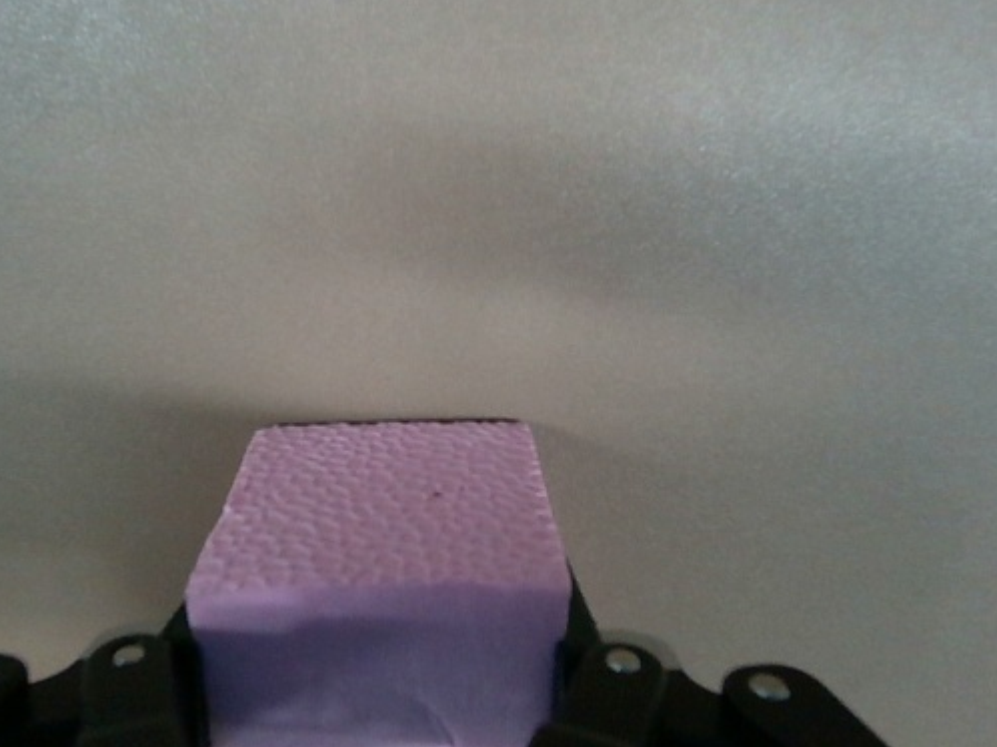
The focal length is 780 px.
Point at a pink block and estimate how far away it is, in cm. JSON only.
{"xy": [381, 583], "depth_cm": 11.7}
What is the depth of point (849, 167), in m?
0.161
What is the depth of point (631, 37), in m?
0.152
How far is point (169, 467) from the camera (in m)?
0.174
